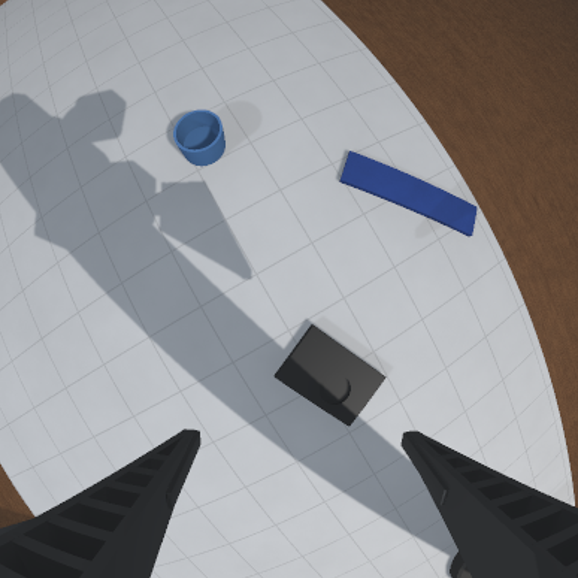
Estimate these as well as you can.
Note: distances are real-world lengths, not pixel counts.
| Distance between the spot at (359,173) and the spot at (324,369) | 6 in |
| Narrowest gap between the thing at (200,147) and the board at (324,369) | 6 in |
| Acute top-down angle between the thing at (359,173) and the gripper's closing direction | 17 degrees |
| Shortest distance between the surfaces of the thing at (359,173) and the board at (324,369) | 4 in |
